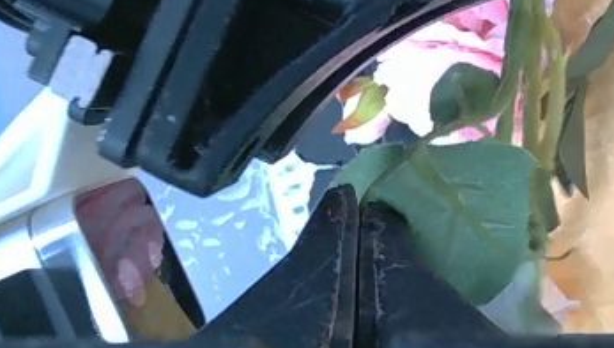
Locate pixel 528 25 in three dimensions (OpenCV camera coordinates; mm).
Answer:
(48, -32, 159)

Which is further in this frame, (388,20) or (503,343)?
(388,20)

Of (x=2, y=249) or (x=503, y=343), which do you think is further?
(x=2, y=249)

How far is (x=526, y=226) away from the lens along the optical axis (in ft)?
0.416

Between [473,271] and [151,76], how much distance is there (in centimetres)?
6.0

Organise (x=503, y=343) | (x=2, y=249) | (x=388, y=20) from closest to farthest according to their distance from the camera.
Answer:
1. (x=503, y=343)
2. (x=388, y=20)
3. (x=2, y=249)

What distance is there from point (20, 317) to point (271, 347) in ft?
0.278

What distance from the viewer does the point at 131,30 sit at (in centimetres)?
11.4

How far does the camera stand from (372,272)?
0.097 meters

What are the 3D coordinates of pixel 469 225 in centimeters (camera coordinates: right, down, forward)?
(2.7, 0.8, 12.7)

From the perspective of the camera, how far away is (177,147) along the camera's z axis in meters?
0.114

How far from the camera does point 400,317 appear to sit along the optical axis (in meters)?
0.083

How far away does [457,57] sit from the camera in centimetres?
28.6

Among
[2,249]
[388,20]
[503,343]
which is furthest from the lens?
[2,249]

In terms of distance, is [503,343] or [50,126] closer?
[503,343]

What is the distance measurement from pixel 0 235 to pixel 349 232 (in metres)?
0.067

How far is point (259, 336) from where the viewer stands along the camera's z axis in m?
0.079

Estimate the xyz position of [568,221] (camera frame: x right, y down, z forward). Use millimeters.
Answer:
(108, 20, 309)

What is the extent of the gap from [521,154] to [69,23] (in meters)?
0.074

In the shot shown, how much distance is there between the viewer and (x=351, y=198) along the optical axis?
13.3 centimetres

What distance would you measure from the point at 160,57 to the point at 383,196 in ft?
0.155

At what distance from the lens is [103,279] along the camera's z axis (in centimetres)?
14.8

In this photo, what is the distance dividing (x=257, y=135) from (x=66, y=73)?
0.094 feet
